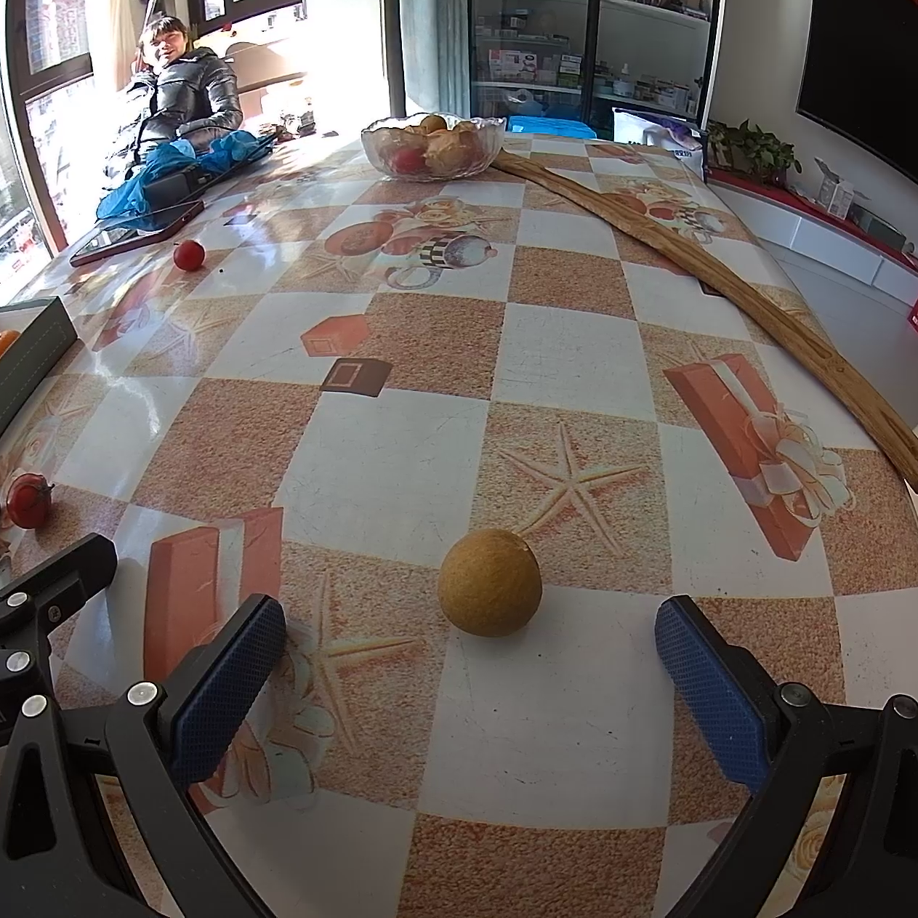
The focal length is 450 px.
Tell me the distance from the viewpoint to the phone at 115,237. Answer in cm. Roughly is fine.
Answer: I'd say 31 centimeters.
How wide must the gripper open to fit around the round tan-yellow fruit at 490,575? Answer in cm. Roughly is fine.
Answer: The round tan-yellow fruit at 490,575: about 2 centimeters.
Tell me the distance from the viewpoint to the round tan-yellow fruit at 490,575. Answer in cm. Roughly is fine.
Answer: About 10 centimeters from the camera.
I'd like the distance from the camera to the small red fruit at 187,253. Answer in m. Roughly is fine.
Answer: That's 0.23 meters.
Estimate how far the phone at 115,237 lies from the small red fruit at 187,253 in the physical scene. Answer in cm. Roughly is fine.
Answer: Around 22 centimeters.
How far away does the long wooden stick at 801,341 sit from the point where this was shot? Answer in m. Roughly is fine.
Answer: The camera is 0.17 meters from the long wooden stick at 801,341.
